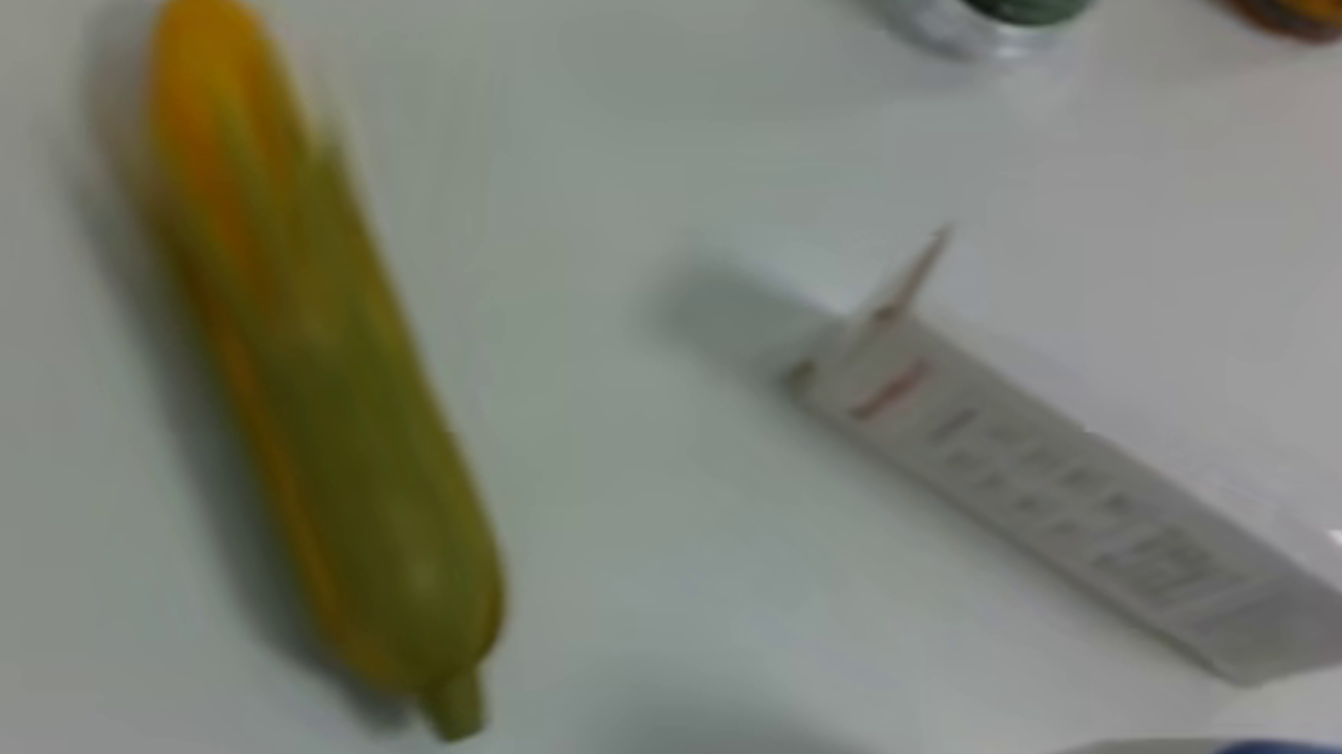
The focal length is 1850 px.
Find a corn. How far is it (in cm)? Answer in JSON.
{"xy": [314, 369], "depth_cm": 39.2}
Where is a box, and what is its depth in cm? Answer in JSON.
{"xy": [1110, 519], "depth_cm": 44.4}
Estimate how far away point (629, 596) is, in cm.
44.7
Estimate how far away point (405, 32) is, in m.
0.479
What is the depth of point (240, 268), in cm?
40.0
